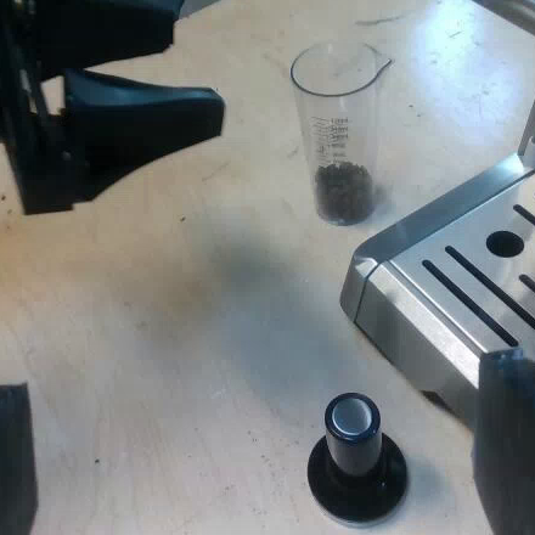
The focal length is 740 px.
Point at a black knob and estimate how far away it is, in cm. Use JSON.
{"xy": [356, 448], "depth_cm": 33.1}
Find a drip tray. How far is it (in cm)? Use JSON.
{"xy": [500, 281], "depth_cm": 38.3}
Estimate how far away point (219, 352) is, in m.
0.449
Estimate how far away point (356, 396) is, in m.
0.337
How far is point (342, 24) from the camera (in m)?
0.643
